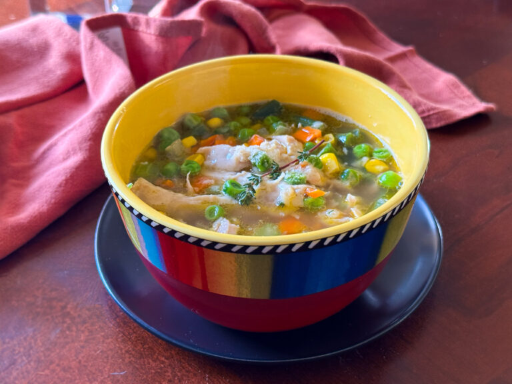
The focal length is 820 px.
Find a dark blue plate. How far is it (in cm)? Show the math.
Position in the image: (276, 345)
Edge pixels: (116, 300), (425, 295)
Apparent size = √((425 − 116)² + (300 − 295)²) = 309 px
Real size ≈ 14.1 cm
Distance from the camera = focal length × real size ÷ apparent size = 820 × 14.1 ÷ 309 = 37.4 cm
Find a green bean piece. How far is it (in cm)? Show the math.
Position in the image: (267, 110)
Edge pixels: (253, 117), (280, 104)
Apparent size = √((280 − 253)² + (117 − 104)²) = 30 px
Real size ≈ 1.7 cm
Distance from the camera = focal length × real size ÷ apparent size = 820 × 1.7 ÷ 30 = 46.5 cm
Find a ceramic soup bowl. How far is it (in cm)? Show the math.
Position in the image: (264, 261)
Edge pixels: (109, 183), (413, 202)
Apparent size = √((413 − 109)² + (202 − 183)²) = 305 px
Real size ≈ 12.9 cm
Distance from the camera = focal length × real size ÷ apparent size = 820 × 12.9 ÷ 305 = 34.7 cm
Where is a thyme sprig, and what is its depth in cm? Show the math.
Position in the image: (271, 175)
Edge pixels: (237, 198), (324, 140)
Apparent size = √((324 − 237)² + (198 − 140)²) = 105 px
Real size ≈ 5.0 cm
Distance from the camera = focal length × real size ÷ apparent size = 820 × 5.0 ÷ 105 = 39.0 cm
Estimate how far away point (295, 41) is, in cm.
56.1
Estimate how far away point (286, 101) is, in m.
0.46
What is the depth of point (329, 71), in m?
0.43
